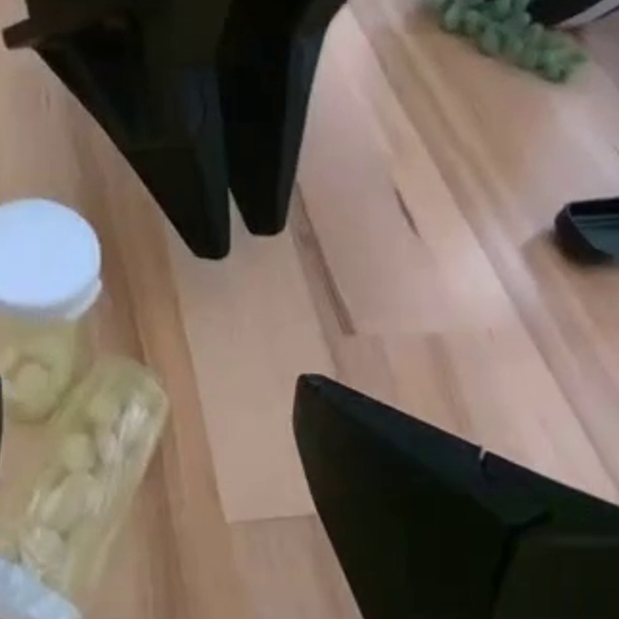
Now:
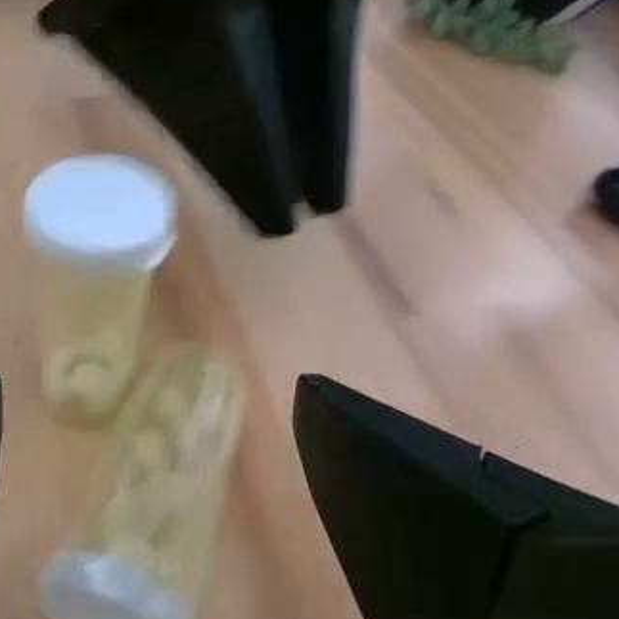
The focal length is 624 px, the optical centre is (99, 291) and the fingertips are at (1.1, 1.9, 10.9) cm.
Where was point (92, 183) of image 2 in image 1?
[30, 228]
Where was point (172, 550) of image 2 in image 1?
[78, 547]
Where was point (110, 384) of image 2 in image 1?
[49, 385]
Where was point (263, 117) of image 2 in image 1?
[201, 160]
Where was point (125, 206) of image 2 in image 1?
[57, 256]
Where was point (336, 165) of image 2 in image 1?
[279, 197]
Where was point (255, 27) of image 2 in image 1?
[201, 82]
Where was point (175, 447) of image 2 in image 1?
[97, 451]
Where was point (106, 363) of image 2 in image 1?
[47, 365]
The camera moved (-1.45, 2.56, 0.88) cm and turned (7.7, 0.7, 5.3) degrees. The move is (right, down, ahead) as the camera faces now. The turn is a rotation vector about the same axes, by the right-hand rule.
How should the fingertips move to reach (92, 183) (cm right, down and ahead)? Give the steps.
Match in image 1: (30, 228)
Lens distortion: small
Without the rotation = (30, 228) rotated by (-7.7, -0.7, -5.3) degrees = (21, 319)
Parallax in y = 319 − 183 = 136 px
Pixels from centre = 319 − 291 = 28 px
Depth = (focal length × move down − pixels from centre × move ahead) ÷ parallax = (624 × 2.56 − 28 × 0.88) ÷ 136 = (1597.44 − 24.64) ÷ 136 = 1572.8 ÷ 136 = 11.6 cm
Right of the camera = (x − centre x) × depth ÷ focal length = (92 − 99) × 11.6 ÷ 624 = -0.1 cm
Down from the camera = (y − centre y) × depth ÷ focal length = (183 − 291) × 11.6 ÷ 624 = -2.0 cm
From the fingertips = (right, down, depth) − fingertips = (-0.1, -2.0, 11.6) − (1.1, 1.9, 10.9) = (-1.2, -3.9, 0.7) cm
Between the fingers? no
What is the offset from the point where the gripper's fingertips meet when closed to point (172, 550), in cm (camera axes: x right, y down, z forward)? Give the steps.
Match in image 1: (78, 547)
Lens distortion: small
Without the rotation = (78, 547) rotated by (-7.7, -0.7, -5.3) degrees = (98, 653)
Parallax in y = 653 − 550 = 103 px
Pixels from centre = 653 − 291 = 362 px
Depth = (focal length × move down − pixels from centre × move ahead) ÷ parallax = (624 × 2.56 − 362 × 0.88) ÷ 103 = (1597.44 − 318.56) ÷ 103 = 1278.88 ÷ 103 = 12.4 cm
Right of the camera = (x − centre x) × depth ÷ focal length = (172 − 99) × 12.4 ÷ 624 = 1.5 cm
Down from the camera = (y − centre y) × depth ÷ focal length = (550 − 291) × 12.4 ÷ 624 = 5.1 cm
From the fingertips = (right, down, depth) − fingertips = (1.5, 5.1, 12.4) − (1.1, 1.9, 10.9) = (0.4, 3.2, 1.5) cm
Between the fingers? no
